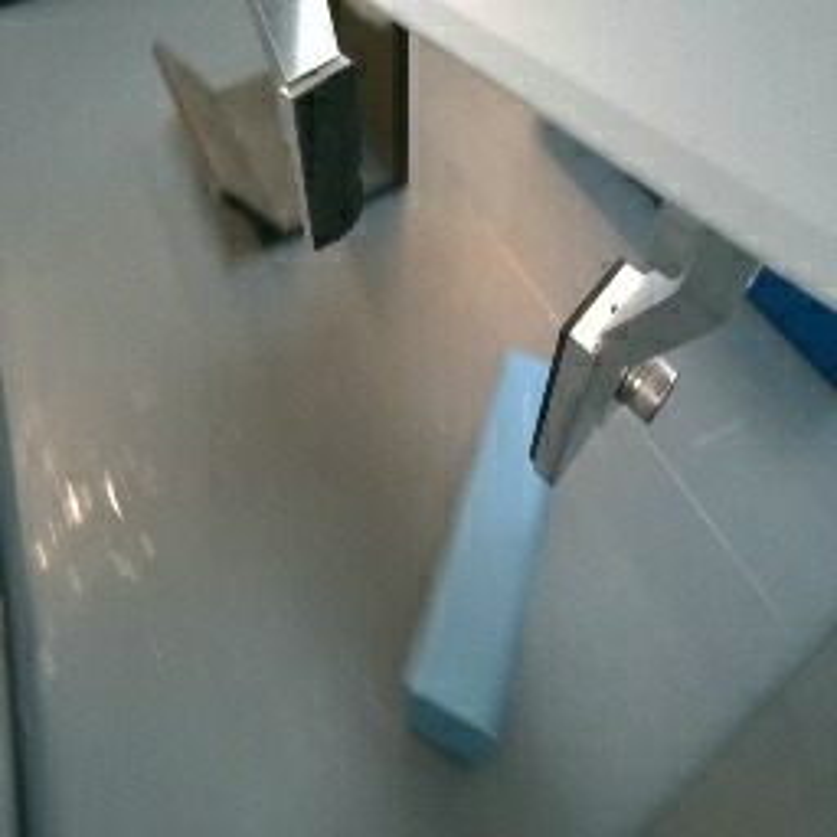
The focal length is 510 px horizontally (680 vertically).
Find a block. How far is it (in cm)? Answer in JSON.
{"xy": [459, 668], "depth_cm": 14.3}
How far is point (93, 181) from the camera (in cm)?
29.9
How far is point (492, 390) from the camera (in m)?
0.235
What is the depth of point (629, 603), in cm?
19.2
